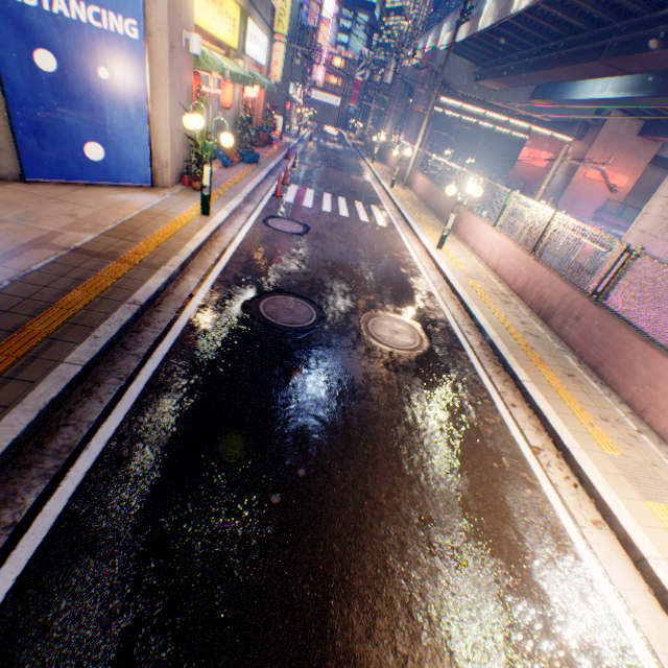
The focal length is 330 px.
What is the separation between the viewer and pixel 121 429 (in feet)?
11.3

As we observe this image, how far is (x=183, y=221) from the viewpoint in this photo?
7.84m

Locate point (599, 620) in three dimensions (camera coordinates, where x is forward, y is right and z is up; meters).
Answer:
(3.07, 2.44, -2.64)

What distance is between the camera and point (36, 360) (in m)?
3.64

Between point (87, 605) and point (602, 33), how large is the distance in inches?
983

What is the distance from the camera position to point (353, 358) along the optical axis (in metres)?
5.46

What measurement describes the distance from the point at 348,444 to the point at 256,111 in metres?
22.8

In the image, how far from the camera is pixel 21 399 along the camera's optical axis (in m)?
3.23

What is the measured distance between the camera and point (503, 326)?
747cm

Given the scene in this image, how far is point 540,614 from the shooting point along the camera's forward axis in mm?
2992

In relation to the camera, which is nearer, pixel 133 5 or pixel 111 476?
pixel 111 476

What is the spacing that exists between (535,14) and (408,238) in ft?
52.3

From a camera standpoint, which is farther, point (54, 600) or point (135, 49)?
point (135, 49)

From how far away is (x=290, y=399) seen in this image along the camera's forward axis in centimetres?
438

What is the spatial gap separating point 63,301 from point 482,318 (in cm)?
764

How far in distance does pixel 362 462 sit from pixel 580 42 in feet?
80.4

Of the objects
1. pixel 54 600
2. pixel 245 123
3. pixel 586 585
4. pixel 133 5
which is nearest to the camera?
pixel 54 600

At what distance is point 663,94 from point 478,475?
84.4ft

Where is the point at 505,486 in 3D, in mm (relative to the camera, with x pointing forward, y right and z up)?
(4066, 2090, -1862)

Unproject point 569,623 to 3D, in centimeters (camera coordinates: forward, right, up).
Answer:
(299, 211, -259)

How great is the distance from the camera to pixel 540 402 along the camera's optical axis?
536cm

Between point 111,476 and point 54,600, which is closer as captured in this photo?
point 54,600

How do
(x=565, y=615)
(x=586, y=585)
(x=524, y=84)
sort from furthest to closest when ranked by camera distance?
1. (x=524, y=84)
2. (x=586, y=585)
3. (x=565, y=615)
